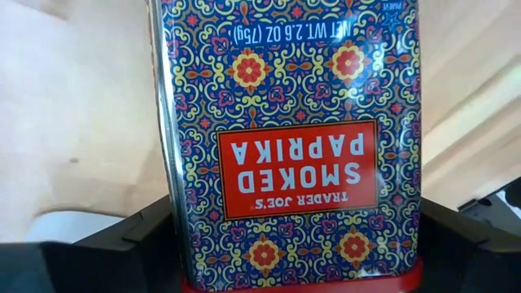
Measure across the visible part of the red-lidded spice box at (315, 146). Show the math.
Real size ≈ 6.6 cm
Edges: (162, 146), (421, 146)
Size in the image = 421 − 162 = 259 px
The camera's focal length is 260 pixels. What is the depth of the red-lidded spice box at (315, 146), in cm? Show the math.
Distance from the camera = focal length × real size / size in the image = 260 × 6.6 / 259 = 6.6 cm
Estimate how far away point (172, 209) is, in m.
0.070
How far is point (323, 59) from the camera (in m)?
0.063
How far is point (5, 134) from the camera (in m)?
0.130
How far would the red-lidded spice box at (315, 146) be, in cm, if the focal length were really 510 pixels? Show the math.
Distance from the camera = focal length × real size / size in the image = 510 × 6.6 / 259 = 13.0 cm
